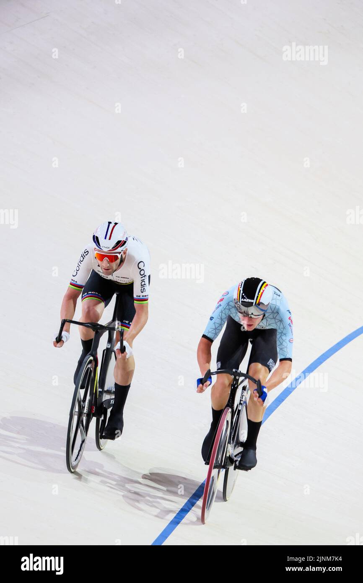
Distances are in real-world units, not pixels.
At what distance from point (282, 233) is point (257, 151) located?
204 centimetres

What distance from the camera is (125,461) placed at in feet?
24.4

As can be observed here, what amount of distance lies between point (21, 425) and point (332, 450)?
2.05m

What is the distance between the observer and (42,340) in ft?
29.8

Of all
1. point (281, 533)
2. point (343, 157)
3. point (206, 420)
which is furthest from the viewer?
point (343, 157)

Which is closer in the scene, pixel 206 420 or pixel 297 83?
pixel 206 420

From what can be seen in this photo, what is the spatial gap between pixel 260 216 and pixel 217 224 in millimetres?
538

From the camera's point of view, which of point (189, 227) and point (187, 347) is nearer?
point (187, 347)

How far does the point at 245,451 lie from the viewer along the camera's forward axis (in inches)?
271

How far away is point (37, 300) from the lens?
967cm

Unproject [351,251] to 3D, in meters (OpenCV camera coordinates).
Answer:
(1.56, -0.36, 11.61)

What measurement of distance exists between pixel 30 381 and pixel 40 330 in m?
0.97

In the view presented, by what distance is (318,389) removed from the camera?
355 inches

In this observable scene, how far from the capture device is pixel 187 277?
1055cm

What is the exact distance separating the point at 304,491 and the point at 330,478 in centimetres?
30

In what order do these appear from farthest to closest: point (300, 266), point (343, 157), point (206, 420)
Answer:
point (343, 157)
point (300, 266)
point (206, 420)

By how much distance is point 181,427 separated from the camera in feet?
26.8

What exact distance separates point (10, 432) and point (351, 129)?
8.14 meters

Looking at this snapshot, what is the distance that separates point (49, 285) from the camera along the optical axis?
10.0 meters

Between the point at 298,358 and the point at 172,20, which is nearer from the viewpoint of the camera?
the point at 298,358

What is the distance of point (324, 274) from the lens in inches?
437

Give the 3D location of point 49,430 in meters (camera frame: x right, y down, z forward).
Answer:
(-0.80, 0.84, 7.62)

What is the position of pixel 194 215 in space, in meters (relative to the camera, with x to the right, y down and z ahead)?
(0.12, -0.71, 11.92)
